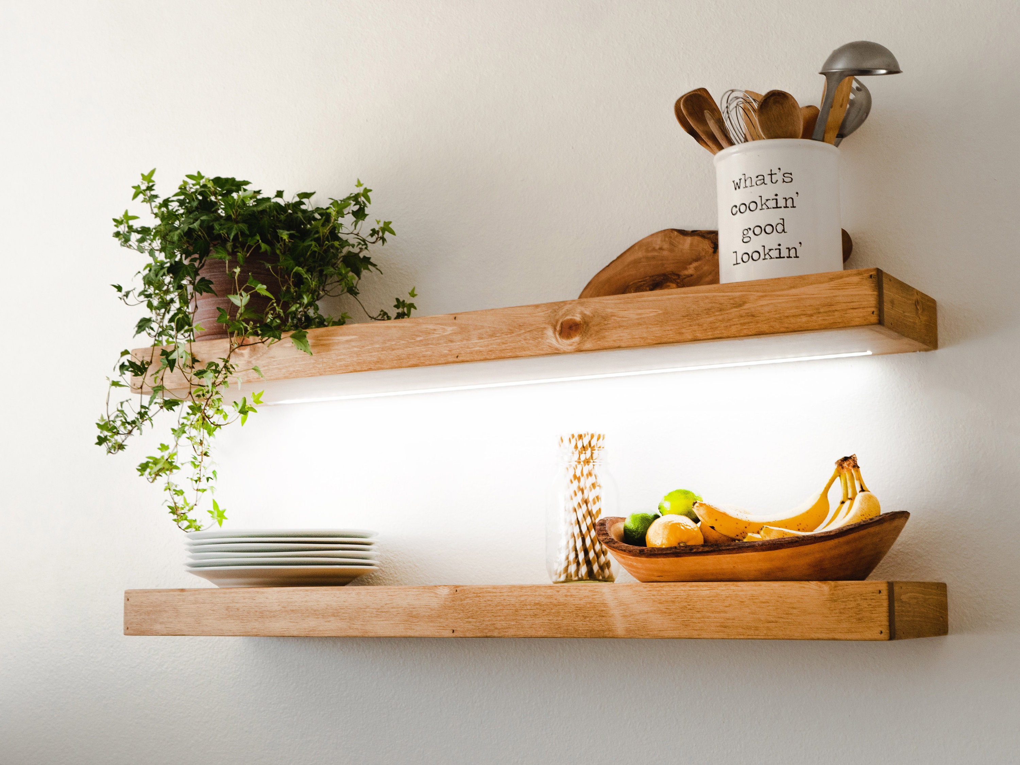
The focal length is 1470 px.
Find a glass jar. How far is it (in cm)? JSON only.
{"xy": [579, 511], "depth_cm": 195.2}
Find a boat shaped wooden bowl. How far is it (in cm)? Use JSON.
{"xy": [761, 554], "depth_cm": 174.6}
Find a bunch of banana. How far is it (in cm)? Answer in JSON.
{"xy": [798, 516], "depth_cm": 182.5}
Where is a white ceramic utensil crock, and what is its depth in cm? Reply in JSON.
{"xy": [778, 209], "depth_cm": 182.9}
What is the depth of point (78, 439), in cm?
248.8
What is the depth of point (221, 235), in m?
2.11
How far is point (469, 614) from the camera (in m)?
1.87
